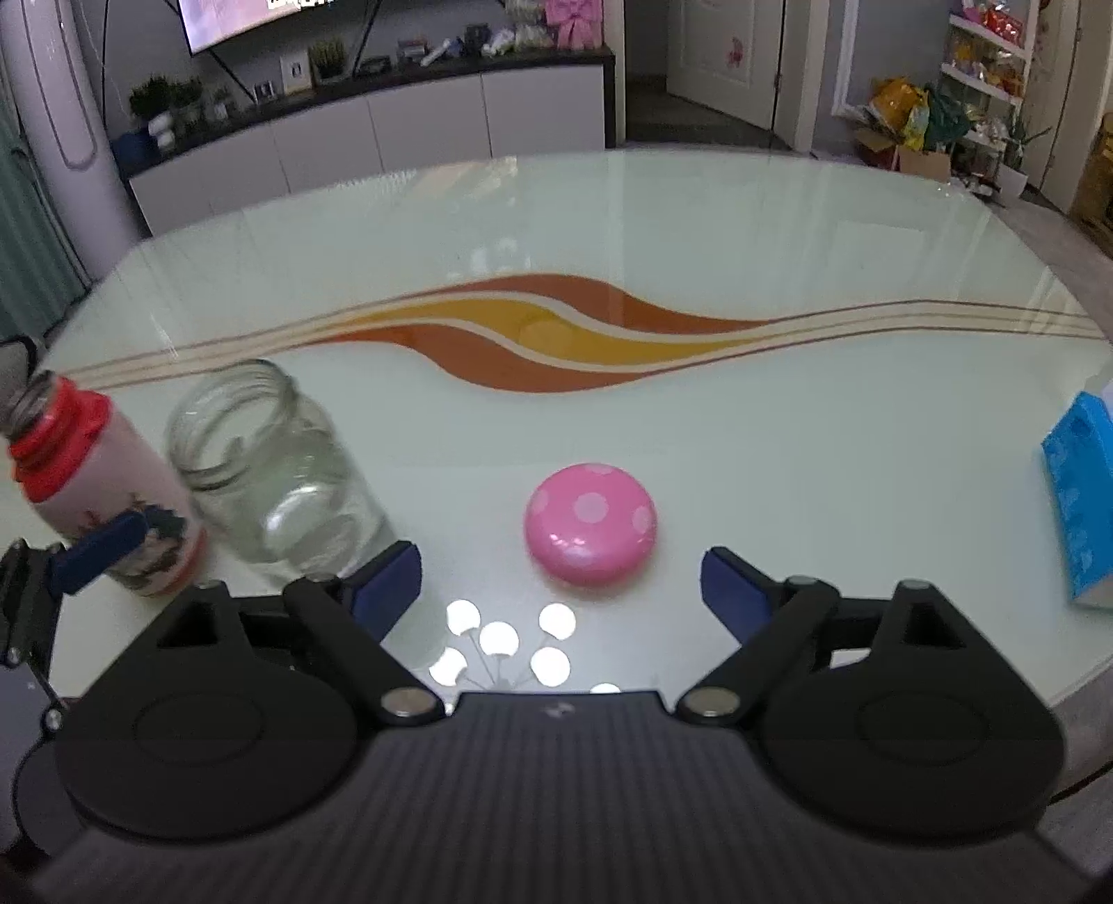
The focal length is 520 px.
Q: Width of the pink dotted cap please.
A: I'd put it at 6.3 cm.
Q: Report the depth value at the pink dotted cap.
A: Depth: 23.8 cm.
